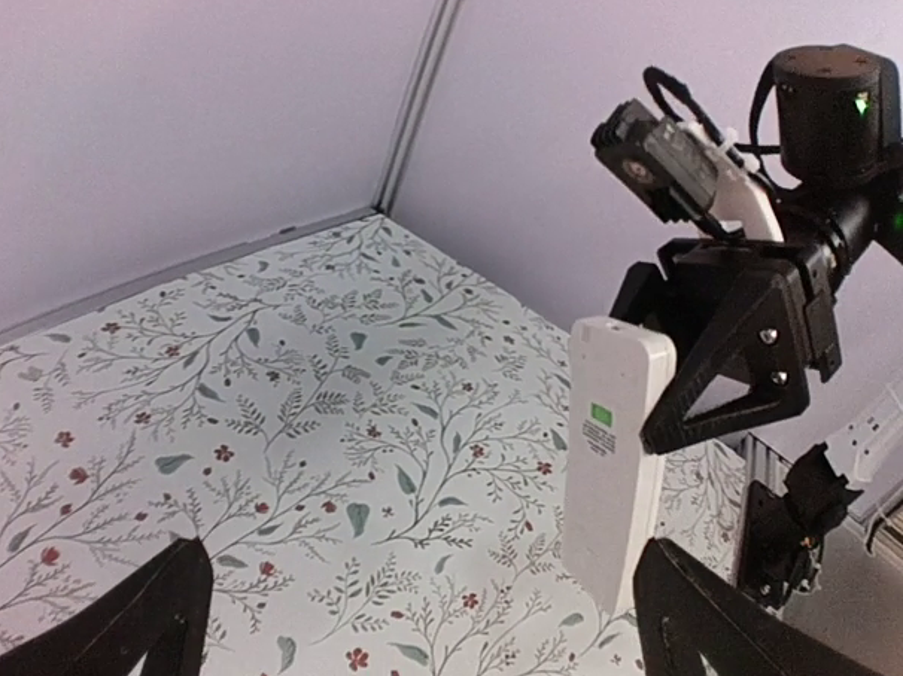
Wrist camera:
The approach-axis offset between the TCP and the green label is 104 millimetres.
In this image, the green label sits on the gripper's right.
